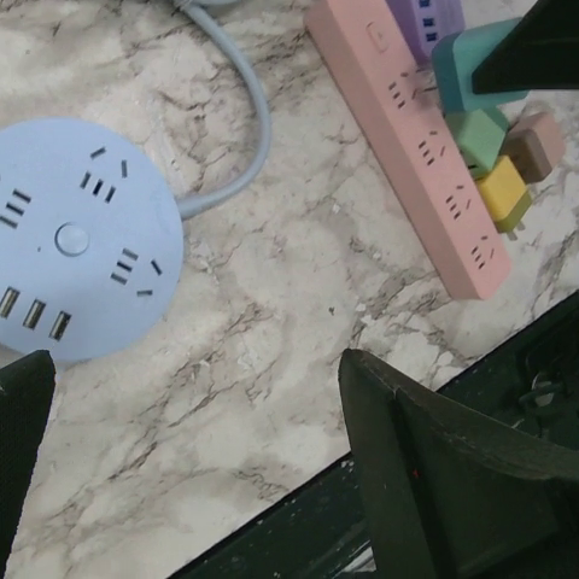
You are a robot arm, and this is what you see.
(1) Which side of the pink power strip is the midpoint between the plug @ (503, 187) and the pink power strip, right or left?
Solution: right
(2) If the plug were pulled directly toward the pink power strip, would it move to the left or right in the image?
Solution: left
